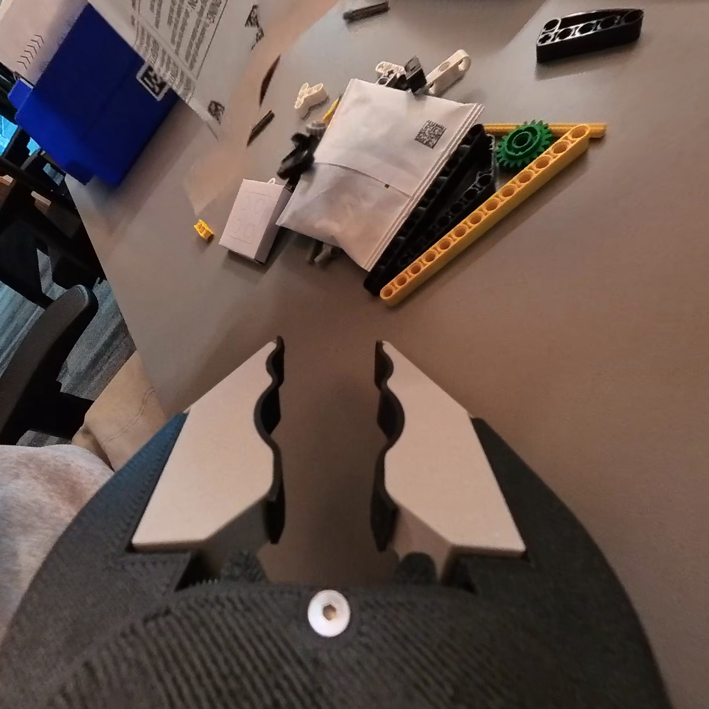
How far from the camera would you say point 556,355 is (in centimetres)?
13.1

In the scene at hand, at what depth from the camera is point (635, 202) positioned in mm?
139

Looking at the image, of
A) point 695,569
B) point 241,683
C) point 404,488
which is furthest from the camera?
point 695,569

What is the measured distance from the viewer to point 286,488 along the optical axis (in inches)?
6.37

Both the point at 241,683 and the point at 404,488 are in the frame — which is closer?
the point at 241,683

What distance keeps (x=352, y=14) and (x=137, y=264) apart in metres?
0.275

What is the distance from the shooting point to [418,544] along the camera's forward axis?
2.65 inches

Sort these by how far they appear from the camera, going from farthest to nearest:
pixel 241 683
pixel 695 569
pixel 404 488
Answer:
pixel 695 569 → pixel 404 488 → pixel 241 683

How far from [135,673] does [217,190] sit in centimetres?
32.8

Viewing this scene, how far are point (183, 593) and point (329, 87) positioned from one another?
1.062 ft

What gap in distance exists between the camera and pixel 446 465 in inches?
3.09

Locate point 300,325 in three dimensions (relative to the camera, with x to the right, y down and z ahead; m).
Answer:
(-0.032, -0.016, 0.196)

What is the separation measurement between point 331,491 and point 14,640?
0.377 feet

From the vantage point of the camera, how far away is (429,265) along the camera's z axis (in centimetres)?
16.0

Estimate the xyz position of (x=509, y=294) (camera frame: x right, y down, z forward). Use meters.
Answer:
(0.062, -0.024, 0.148)

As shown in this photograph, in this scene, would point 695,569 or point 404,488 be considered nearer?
point 404,488

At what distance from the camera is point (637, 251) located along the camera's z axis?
0.435 ft

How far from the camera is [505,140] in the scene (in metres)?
0.167

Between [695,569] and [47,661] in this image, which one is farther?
[695,569]

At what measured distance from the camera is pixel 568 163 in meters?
0.155

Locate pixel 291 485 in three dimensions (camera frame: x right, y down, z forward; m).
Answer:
(-0.031, 0.063, 0.162)

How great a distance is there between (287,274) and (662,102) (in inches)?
7.14

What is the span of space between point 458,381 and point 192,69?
175 mm
